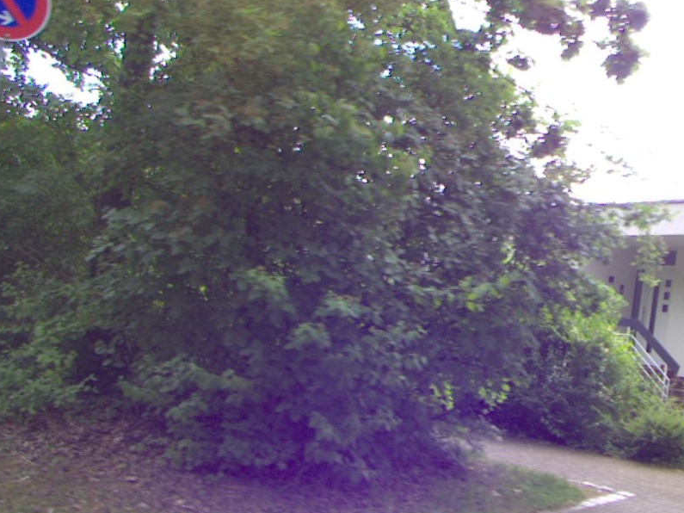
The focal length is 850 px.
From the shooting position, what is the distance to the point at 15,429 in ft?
24.1

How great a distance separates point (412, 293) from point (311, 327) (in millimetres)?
697

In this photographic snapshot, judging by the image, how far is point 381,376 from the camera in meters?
5.79

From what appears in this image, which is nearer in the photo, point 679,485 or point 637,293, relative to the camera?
point 679,485

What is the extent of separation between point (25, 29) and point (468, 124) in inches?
134

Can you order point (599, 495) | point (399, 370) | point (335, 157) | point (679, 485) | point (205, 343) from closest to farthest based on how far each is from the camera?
point (335, 157), point (399, 370), point (205, 343), point (599, 495), point (679, 485)

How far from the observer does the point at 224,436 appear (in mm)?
7090

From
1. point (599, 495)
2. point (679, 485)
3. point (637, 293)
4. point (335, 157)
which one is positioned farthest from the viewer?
point (637, 293)

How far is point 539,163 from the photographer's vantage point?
25.6 feet

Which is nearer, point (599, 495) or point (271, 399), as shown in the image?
point (271, 399)

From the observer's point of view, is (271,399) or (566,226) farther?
(566,226)

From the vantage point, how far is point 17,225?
9.13 metres

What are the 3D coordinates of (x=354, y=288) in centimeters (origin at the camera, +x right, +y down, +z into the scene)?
(9, 21, 569)

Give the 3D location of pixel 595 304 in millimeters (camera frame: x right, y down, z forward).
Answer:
(2374, 416, 7684)

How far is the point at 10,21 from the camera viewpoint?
4489 millimetres

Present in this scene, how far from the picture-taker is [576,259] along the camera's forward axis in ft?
27.2

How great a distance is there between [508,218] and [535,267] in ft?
1.72

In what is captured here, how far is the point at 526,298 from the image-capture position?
6.86 m

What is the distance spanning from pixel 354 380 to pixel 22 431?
3.00 meters

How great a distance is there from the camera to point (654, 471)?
909 cm

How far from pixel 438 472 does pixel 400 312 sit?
1.95 meters

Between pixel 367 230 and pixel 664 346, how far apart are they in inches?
526

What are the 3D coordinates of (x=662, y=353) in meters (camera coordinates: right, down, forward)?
(6.08, 1.74, 15.34)
